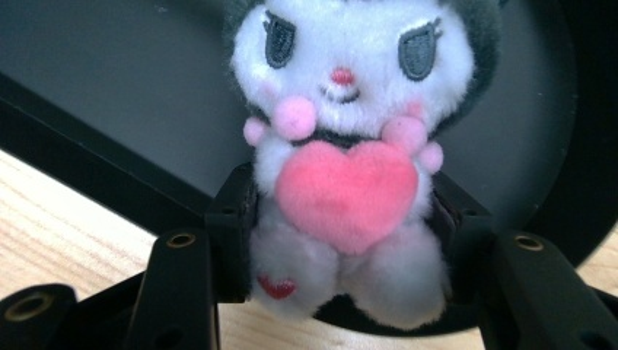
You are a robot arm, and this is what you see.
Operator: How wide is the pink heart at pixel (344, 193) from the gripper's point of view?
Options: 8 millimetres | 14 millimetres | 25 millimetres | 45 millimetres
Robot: 25 millimetres
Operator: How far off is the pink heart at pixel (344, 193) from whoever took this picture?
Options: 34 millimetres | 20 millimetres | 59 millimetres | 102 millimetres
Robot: 59 millimetres
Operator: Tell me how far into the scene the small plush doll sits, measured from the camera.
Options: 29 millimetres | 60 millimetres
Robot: 60 millimetres
